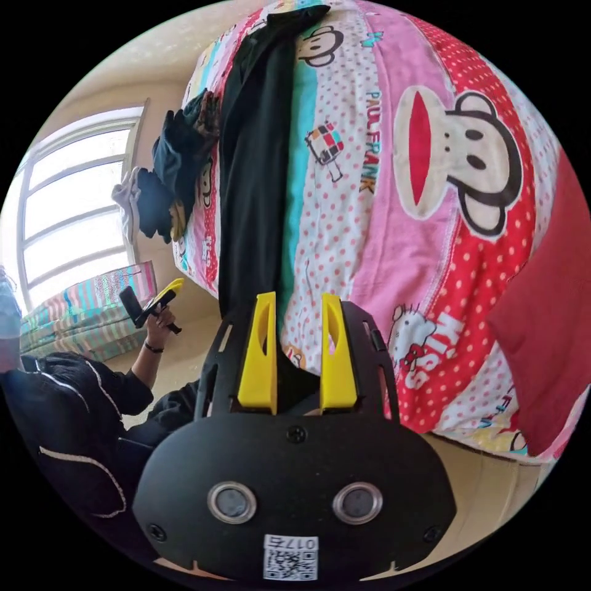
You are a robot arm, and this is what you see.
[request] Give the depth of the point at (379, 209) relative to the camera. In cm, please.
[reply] approximately 16.7cm
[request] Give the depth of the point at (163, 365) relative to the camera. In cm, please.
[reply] approximately 99.3cm
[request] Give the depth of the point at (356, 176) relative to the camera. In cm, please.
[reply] approximately 17.0cm
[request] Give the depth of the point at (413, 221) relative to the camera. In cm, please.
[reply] approximately 14.6cm
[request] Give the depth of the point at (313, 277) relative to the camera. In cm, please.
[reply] approximately 24.4cm
